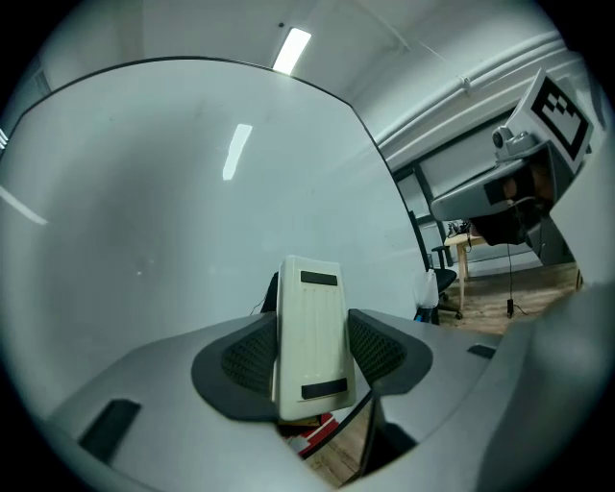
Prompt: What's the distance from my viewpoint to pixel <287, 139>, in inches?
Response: 9

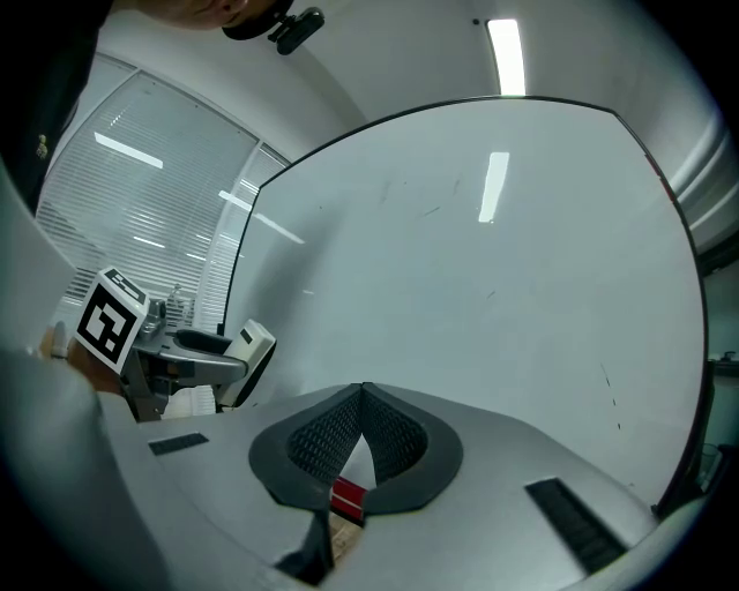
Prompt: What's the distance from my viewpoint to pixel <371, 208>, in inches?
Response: 11

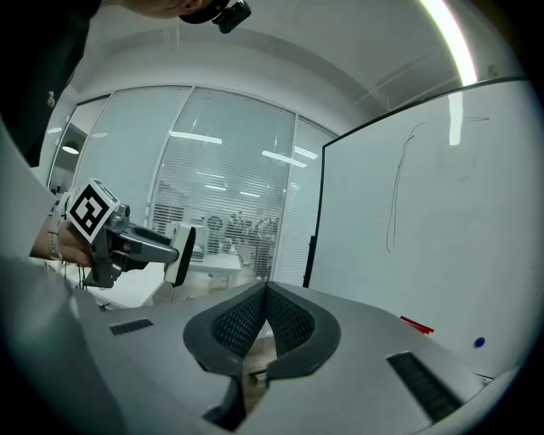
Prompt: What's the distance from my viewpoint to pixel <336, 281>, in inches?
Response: 21

